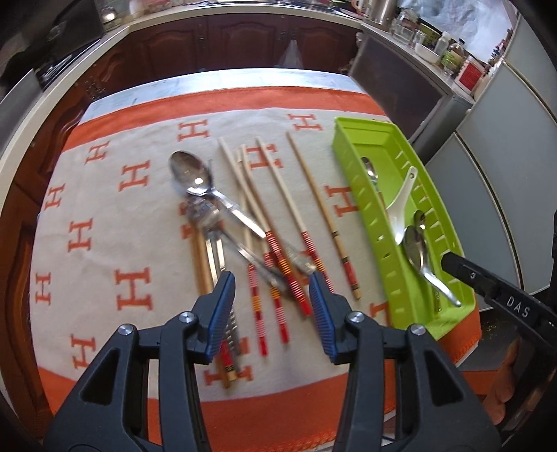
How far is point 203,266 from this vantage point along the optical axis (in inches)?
7.69

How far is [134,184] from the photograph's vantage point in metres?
0.232

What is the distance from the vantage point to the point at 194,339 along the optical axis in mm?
68

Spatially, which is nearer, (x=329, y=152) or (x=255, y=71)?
(x=329, y=152)

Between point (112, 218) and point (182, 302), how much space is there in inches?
5.46

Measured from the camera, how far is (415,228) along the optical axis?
230 millimetres

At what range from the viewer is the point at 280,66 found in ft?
2.771

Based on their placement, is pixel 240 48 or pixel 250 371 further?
pixel 240 48

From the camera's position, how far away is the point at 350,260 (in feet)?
0.720

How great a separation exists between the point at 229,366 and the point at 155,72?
3.680 ft

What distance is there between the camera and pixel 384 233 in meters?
0.202

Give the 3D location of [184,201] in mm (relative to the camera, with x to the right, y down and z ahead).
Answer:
(-101, -20, 230)

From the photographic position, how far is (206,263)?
0.649 feet

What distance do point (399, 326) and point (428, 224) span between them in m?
0.150

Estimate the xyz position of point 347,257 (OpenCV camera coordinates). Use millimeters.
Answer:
(79, 41, 215)

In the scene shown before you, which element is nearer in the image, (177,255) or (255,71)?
(177,255)

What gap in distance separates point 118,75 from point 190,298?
2.982ft

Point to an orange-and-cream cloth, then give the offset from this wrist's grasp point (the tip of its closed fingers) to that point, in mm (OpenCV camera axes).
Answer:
(132,194), offset (-176, -65, 95)
